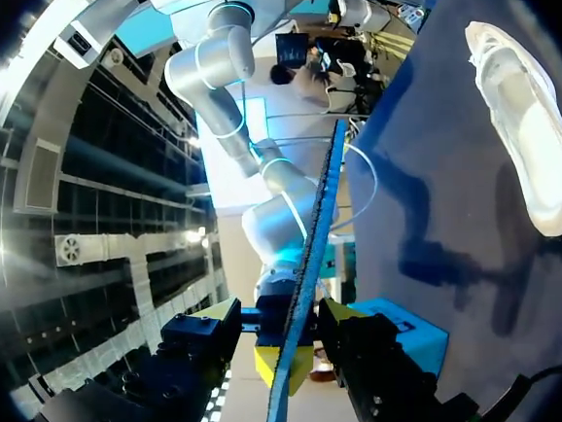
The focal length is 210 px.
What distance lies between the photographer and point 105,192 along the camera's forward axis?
2.881 metres

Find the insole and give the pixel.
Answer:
(315, 227)

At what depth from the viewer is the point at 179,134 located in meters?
5.337

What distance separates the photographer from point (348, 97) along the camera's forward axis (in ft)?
5.608

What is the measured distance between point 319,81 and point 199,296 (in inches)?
264.62

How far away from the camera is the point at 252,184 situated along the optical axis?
6.556ft

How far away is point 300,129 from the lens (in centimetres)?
203.5

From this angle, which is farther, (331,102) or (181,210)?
(181,210)

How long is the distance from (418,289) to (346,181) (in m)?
1.882

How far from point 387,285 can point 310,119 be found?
5.880ft

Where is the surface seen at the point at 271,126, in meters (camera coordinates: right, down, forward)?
(-0.090, -0.831, 1.912)

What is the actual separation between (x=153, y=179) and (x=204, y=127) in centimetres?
355.2

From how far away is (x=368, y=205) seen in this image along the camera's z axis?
76.3 centimetres

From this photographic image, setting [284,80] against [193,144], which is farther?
[193,144]

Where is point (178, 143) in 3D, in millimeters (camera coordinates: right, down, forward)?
(-3012, -2029, 5313)

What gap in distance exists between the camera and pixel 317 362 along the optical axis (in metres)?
1.739

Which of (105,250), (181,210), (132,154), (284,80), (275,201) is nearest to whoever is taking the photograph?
(275,201)

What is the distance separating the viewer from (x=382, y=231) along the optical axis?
25.53 inches
